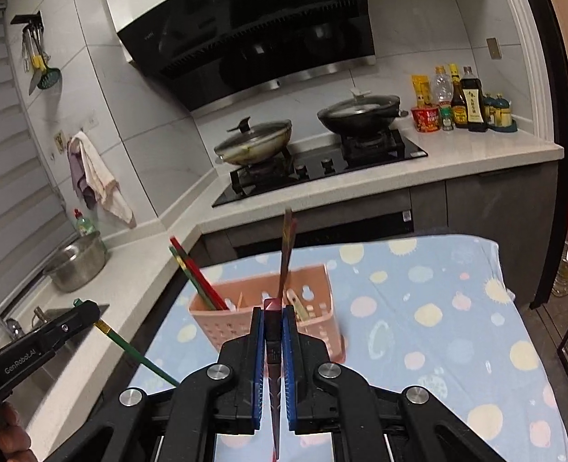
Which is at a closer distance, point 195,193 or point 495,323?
point 495,323

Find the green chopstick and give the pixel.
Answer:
(135,353)

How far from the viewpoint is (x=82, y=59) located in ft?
2.143

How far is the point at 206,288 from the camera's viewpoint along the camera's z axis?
0.390 metres

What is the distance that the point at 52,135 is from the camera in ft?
2.634

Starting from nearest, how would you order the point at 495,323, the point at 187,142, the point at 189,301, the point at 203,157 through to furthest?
the point at 495,323 < the point at 189,301 < the point at 187,142 < the point at 203,157

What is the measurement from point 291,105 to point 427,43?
2.452 ft

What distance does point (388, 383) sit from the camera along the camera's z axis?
1.042 ft

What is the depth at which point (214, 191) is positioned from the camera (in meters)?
1.180

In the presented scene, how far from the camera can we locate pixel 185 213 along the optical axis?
1.052 m

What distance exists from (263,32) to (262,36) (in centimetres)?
3.1

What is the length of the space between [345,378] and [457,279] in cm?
46.4

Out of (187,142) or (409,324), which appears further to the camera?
(187,142)

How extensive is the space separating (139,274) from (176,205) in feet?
1.256

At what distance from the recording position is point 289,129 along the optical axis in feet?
3.371

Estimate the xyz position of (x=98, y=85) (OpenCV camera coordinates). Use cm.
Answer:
(-61.0, -49.8, 70.4)

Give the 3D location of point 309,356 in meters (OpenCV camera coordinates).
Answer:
(0.009, 0.042, 0.089)

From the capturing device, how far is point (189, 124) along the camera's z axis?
126.2 cm
